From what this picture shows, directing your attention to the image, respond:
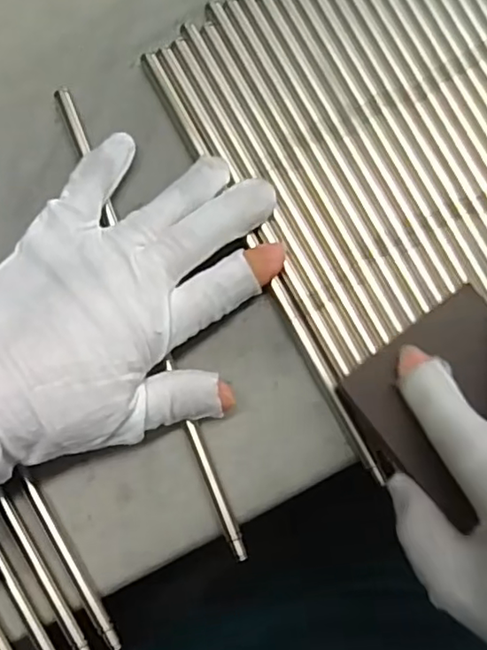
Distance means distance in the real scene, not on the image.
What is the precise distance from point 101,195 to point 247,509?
0.503 feet

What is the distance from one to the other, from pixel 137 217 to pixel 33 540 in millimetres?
147

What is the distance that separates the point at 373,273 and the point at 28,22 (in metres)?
0.202

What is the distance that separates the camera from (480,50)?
318 mm

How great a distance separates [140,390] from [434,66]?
21.4cm

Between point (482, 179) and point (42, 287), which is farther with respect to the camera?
point (482, 179)

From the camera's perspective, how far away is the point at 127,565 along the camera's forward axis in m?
0.258

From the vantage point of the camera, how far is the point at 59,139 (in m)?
0.295

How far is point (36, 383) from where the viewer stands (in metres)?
0.216

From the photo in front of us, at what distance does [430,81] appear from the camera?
1.015ft

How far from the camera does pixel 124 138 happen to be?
0.282 meters

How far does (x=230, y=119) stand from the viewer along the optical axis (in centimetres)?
29.8

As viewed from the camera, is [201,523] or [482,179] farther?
[482,179]

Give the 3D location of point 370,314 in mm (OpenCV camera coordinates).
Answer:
(58, -4, 282)

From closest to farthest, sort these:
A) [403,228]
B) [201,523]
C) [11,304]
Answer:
[11,304] → [201,523] → [403,228]

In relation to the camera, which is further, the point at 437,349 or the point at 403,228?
the point at 403,228

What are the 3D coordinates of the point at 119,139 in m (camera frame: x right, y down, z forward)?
(-0.056, -0.083, 0.282)

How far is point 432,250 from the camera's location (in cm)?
29.0

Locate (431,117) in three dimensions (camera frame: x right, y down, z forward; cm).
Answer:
(9.1, -9.9, 30.6)

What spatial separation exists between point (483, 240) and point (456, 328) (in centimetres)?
6.5

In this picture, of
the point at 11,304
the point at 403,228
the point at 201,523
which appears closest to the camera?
the point at 11,304

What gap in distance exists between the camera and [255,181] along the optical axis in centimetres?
28.3

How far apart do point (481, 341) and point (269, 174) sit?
0.400ft
